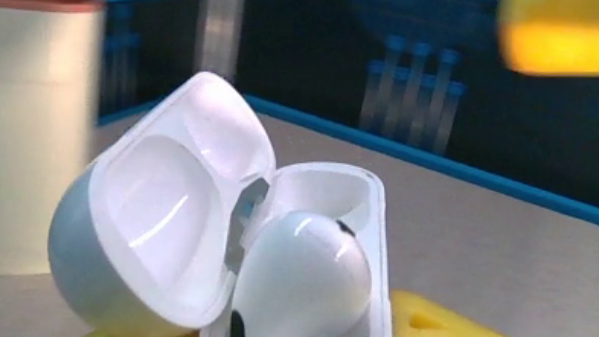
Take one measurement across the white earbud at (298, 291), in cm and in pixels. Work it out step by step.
True size ≈ 1.5 cm
Opposite edges: (236, 283), (369, 302)
Size in pixels = sqrt((369 - 236)^2 + (302 - 283)^2) = 134 px
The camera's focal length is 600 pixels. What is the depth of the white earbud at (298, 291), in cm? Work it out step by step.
Distance = focal length * true size / size in pixels = 600 * 1.5 / 134 = 6.7 cm
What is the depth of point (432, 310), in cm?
8.0
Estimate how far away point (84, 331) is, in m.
0.386
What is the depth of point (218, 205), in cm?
8.2
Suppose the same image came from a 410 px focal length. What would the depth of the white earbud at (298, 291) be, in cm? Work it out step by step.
Distance = focal length * true size / size in pixels = 410 * 1.5 / 134 = 4.6 cm
